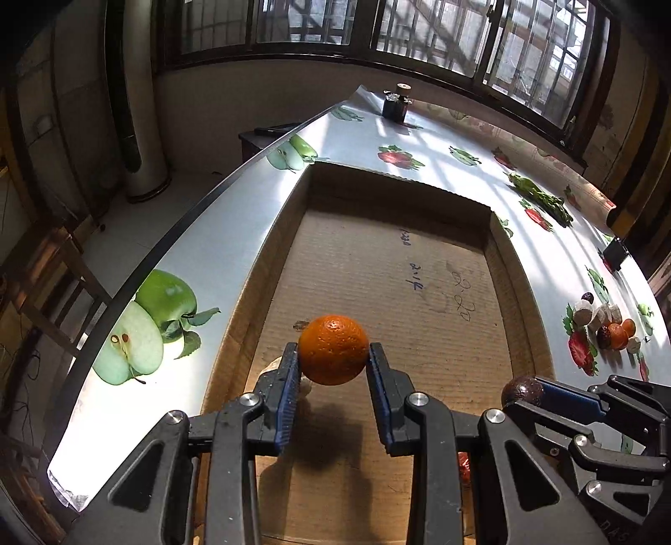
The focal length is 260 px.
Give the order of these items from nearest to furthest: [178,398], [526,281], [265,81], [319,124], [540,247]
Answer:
[178,398] < [526,281] < [540,247] < [319,124] < [265,81]

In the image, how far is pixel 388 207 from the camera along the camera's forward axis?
0.838 feet

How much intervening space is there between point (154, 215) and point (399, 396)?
173.4cm

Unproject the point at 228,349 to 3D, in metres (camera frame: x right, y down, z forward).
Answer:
(-0.053, 0.033, 0.118)

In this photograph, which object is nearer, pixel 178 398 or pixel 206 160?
pixel 178 398

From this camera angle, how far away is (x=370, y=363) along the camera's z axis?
0.357ft

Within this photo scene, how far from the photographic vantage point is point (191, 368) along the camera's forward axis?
0.14 m

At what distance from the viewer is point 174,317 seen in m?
0.15

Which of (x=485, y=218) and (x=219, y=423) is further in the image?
(x=485, y=218)

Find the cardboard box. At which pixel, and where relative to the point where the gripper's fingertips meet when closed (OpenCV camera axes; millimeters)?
(269,268), offset (-43, -44, 37)

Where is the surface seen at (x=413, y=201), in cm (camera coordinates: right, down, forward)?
(8.2, -8.3, 24.8)

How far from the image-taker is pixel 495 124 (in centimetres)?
89.9

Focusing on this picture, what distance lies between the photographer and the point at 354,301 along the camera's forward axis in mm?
183

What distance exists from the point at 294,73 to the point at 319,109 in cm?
24.3

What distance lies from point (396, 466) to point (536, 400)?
8.6cm

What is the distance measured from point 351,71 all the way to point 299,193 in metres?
1.16

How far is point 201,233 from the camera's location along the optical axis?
180mm

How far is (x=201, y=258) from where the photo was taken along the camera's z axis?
0.571ft
